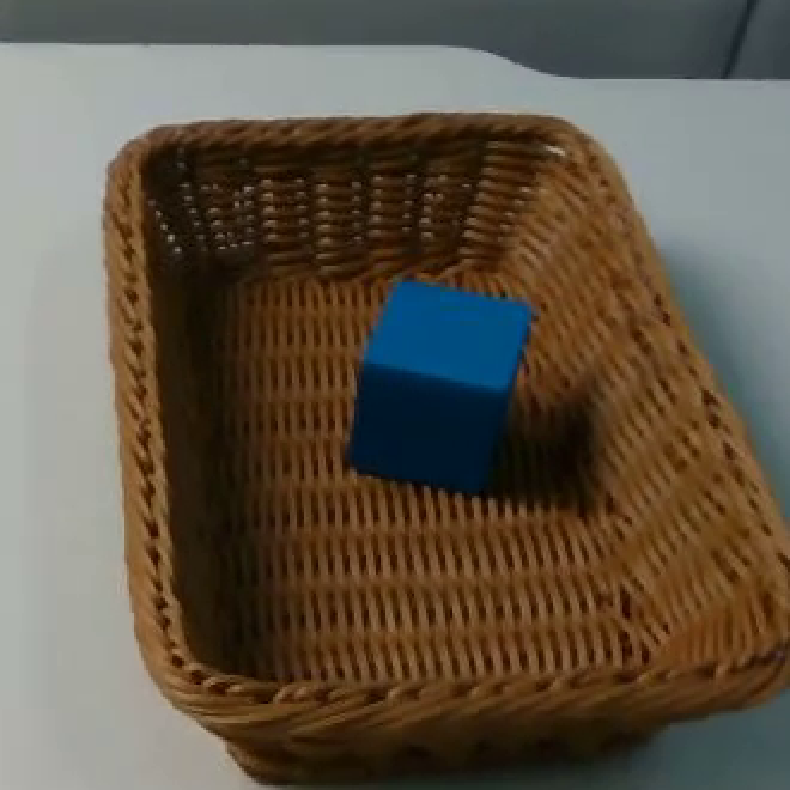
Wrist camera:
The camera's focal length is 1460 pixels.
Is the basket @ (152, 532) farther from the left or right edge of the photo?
right
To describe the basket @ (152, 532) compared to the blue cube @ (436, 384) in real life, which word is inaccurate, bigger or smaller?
smaller
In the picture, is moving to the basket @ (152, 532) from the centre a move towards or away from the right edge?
away from
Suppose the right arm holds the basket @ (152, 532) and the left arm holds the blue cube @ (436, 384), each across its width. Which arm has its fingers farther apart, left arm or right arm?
right arm
